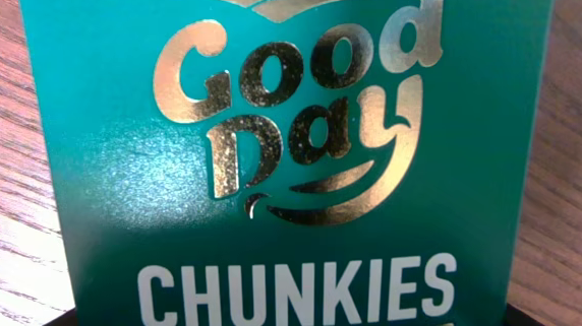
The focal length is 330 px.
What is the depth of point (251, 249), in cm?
5.8
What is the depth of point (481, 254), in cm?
6.1
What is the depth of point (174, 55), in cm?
5.3
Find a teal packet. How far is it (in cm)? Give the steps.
Position in the image: (287, 123)
Opposite edges: (51, 167), (525, 167)
Apparent size = 525 - 51 = 474 px
Physical size ≈ 8.2 cm
Distance from the camera = focal length * physical size / apparent size = 330 * 8.2 / 474 = 5.7 cm
